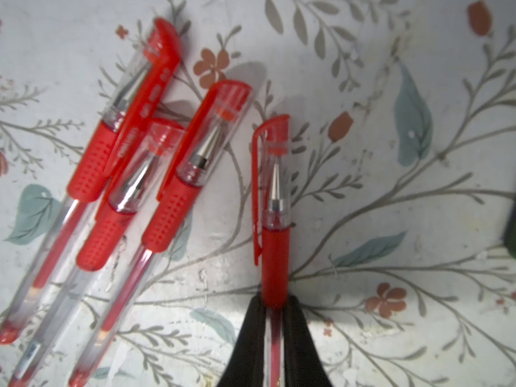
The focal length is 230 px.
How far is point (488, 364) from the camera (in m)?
0.095
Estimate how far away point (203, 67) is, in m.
0.078
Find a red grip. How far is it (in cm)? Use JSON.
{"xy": [179, 197], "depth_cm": 7.9}
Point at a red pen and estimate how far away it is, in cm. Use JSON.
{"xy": [152, 66], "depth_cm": 7.1}
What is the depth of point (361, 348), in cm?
9.8
